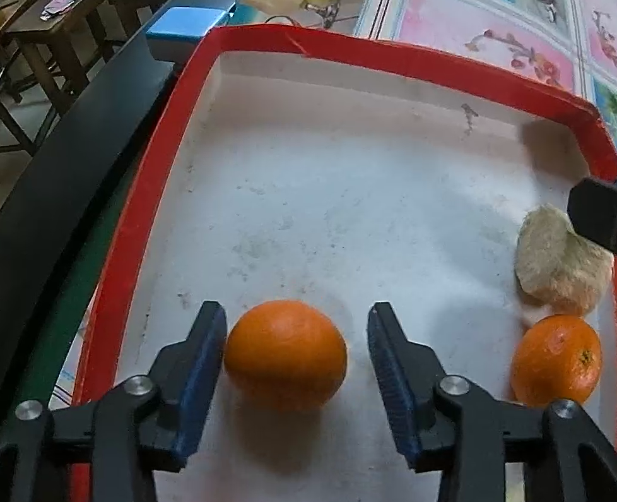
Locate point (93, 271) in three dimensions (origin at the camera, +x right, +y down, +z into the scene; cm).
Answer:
(-9.2, 1.1, 14.9)

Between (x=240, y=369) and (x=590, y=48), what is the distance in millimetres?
297

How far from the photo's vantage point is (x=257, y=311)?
0.105 metres

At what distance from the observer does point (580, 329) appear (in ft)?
0.336

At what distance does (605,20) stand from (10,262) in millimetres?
440

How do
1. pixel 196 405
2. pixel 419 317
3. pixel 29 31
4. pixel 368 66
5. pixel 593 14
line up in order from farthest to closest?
pixel 29 31 > pixel 593 14 > pixel 368 66 > pixel 419 317 > pixel 196 405

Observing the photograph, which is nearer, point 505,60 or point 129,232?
point 129,232

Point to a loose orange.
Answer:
[286, 355]

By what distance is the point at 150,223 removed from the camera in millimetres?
126

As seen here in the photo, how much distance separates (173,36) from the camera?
0.539ft

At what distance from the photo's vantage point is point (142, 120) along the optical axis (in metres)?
0.176

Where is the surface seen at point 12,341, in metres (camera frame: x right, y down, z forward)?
(-0.127, 0.043, 0.130)

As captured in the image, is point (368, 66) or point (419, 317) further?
point (368, 66)

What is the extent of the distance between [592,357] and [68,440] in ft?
0.475

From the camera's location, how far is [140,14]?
0.889m

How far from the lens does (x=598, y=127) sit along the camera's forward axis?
0.139 meters

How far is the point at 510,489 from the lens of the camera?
0.108 metres

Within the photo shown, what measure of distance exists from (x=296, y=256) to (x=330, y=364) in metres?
0.047
